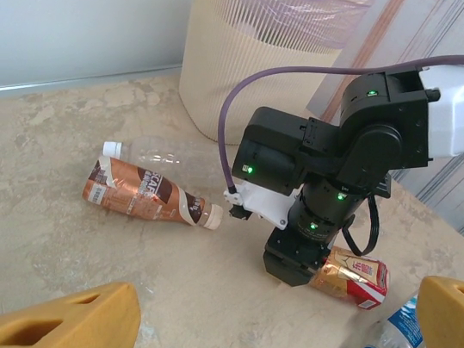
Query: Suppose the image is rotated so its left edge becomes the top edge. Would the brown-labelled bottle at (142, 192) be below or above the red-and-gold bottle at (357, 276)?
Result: Above.
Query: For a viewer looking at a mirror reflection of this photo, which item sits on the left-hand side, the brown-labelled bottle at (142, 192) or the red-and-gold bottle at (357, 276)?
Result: The red-and-gold bottle.
